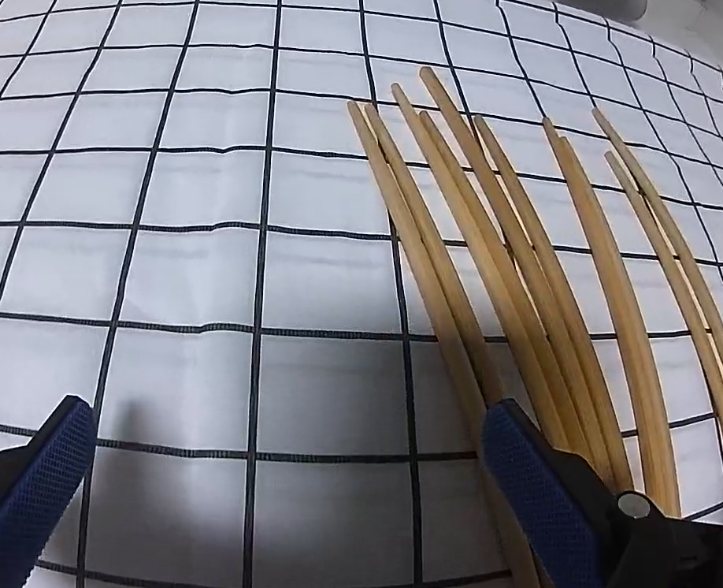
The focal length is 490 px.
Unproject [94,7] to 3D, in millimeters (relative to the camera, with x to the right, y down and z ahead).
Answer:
(-151, -168, 213)

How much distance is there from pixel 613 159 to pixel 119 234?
9.36 inches

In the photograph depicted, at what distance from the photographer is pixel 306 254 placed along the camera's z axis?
0.164 m

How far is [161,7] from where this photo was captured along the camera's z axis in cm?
22.0

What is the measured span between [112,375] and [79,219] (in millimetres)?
64

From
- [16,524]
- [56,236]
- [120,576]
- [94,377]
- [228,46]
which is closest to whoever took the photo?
[16,524]

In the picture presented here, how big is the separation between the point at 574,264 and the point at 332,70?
0.474ft

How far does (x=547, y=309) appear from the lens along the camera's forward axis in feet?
0.559

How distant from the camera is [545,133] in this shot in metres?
0.227

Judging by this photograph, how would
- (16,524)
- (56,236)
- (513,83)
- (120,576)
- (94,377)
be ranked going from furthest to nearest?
(513,83) → (56,236) → (94,377) → (120,576) → (16,524)

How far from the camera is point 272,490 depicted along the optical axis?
0.125 meters

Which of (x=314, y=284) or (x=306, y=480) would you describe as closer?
(x=306, y=480)

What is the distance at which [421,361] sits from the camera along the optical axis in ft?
0.505

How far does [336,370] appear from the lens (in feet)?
0.481

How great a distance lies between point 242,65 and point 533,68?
0.171 meters

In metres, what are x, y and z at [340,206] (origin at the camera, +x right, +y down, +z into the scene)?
(-0.007, -0.032, 0.178)

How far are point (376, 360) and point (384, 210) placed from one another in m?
0.060

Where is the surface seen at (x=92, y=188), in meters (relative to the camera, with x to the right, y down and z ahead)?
(-0.103, -0.040, 0.162)

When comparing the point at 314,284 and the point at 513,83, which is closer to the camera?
the point at 314,284

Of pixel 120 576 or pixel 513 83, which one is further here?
pixel 513 83

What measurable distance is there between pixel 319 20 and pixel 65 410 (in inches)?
9.26

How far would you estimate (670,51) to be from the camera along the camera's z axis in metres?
0.298

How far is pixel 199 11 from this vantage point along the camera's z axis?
224 millimetres
